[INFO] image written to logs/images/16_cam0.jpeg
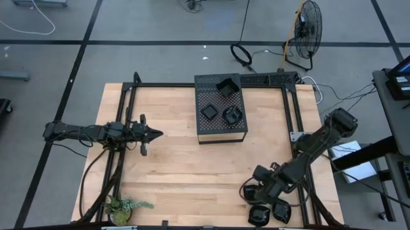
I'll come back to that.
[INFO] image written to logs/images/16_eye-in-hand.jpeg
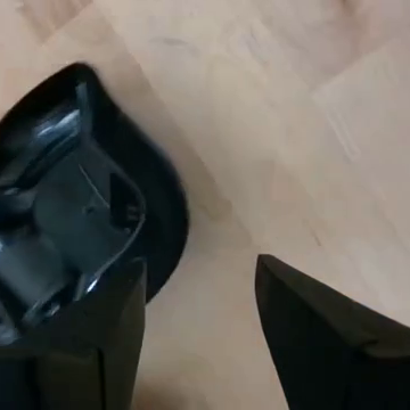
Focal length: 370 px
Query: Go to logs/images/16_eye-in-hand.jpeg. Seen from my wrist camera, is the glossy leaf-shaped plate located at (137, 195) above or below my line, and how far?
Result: up: 0.007 m
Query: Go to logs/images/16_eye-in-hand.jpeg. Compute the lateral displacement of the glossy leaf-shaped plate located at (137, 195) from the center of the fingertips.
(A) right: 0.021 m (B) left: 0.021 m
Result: B
